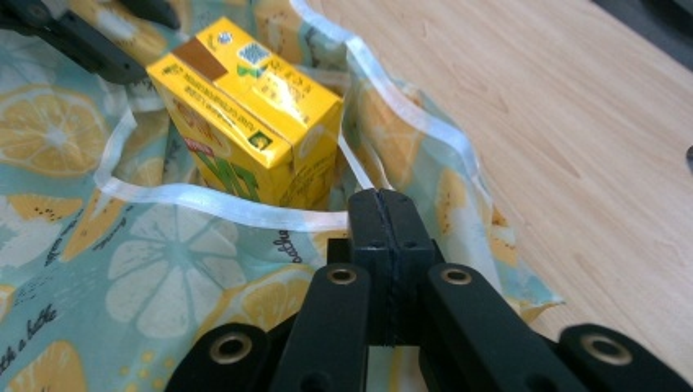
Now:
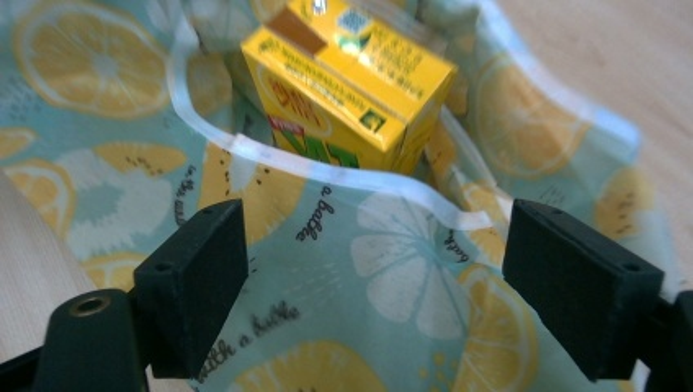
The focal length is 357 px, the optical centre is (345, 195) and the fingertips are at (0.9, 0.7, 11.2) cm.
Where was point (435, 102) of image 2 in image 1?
[325, 128]
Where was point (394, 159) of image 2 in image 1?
[293, 179]
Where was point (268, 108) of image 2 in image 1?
[182, 131]
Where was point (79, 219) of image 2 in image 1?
out of view
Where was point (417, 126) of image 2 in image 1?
[309, 149]
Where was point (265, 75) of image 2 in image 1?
[170, 97]
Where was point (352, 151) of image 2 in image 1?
[249, 169]
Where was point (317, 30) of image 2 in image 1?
[219, 59]
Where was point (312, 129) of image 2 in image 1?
[218, 150]
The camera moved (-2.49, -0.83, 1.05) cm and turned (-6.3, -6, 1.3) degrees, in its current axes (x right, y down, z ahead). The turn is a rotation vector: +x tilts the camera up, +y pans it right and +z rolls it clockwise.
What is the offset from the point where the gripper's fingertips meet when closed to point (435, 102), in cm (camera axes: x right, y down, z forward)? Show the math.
Same point in image 1: (325, 128)
Lens distortion: small
Without the rotation = (325, 128) rotated by (6.3, 6, -1.3) degrees = (360, 86)
Shift in x = 360 - 435 = -75 px
Pixels from centre = 360 - 345 = 15 px
Depth = (focal length * move right - pixels from centre * move ahead) / shift = (357 * (-2.49) - 15 * 1.05) / (-75) = (-888.93 - 15.75) / (-75) = -904.68 / (-75) = 12.1 cm
Right of the camera = (x - centre x) * depth / focal length = (435 - 345) * 12.1 / 357 = 3.1 cm
Down from the camera = (y - centre y) * depth / focal length = (102 - 195) * 12.1 / 357 = -3.2 cm
Offset = (right, down, depth) - fingertips = (3.1, -3.2, 12.1) - (0.9, 0.7, 11.2) = (2.2, -3.9, 0.9) cm
Would closing now pinch that exact spot? no
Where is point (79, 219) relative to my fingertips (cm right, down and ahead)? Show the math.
Same point in image 1: out of view, so can't triangulate
Depth by eye: about 10.6 cm
Right of the camera = (x - centre x) * depth / focal length = (79 - 345) * 10.6 / 357 = -7.9 cm
Down from the camera = (y - centre y) * depth / focal length = (219 - 195) * 10.6 / 357 = 0.7 cm
Offset = (right, down, depth) - fingertips = (-7.9, 0.7, 10.6) - (0.9, 0.7, 11.2) = (-8.8, 0.0, -0.6) cm
Would closing now pinch that exact spot? no
